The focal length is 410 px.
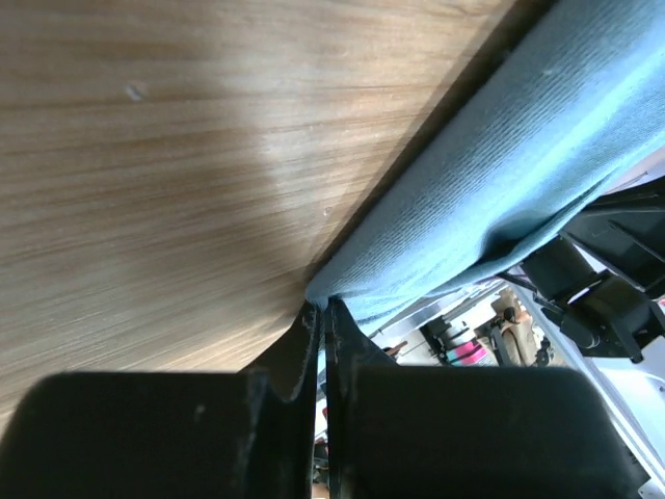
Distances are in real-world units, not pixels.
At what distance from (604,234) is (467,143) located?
0.244 m

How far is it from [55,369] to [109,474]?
6.9 cm

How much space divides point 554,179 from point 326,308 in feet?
0.308

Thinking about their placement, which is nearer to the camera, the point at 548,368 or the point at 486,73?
the point at 548,368

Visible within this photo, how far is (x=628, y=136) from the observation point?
13.9 cm

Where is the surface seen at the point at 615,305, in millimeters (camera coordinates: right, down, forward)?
(291, 55, 416)

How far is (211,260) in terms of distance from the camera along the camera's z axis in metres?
0.079

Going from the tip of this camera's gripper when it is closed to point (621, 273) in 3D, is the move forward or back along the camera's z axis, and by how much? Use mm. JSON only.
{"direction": "forward", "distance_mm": 130}

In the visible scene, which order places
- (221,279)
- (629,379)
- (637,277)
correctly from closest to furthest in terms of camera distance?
(221,279) → (637,277) → (629,379)

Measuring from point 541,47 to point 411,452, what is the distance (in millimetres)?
70

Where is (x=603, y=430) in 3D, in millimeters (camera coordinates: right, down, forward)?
(21, 14, 31)

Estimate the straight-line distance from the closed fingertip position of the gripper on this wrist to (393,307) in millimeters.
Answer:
49

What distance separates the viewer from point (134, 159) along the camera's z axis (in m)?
0.045

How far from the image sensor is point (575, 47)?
0.070m

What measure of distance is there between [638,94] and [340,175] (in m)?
0.094

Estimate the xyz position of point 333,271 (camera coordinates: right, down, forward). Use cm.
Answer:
(0.0, 0.6, 12.1)

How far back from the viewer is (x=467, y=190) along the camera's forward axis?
0.338 ft

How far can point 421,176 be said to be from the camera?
93 millimetres

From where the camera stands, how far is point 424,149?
89mm

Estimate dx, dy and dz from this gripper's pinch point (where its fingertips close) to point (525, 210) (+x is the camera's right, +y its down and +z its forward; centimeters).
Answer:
(8.1, -3.5, 1.5)

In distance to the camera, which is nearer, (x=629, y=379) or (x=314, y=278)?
(x=314, y=278)

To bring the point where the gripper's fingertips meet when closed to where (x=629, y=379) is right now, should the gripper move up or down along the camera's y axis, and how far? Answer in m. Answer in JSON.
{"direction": "down", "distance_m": 0.114}

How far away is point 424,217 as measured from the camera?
0.353ft

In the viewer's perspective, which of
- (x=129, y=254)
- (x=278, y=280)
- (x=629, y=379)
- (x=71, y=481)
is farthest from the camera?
(x=629, y=379)

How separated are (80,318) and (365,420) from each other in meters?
0.057

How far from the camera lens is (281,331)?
0.174m

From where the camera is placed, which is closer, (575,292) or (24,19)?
(24,19)
